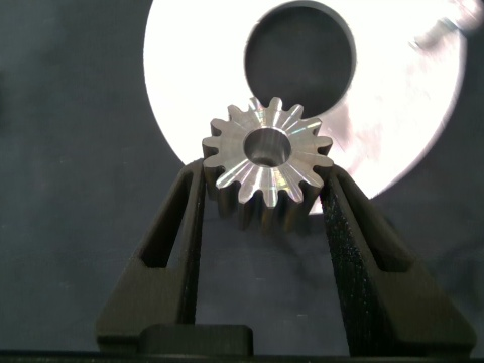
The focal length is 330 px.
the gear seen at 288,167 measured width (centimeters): 4.2
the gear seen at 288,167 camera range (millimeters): 105
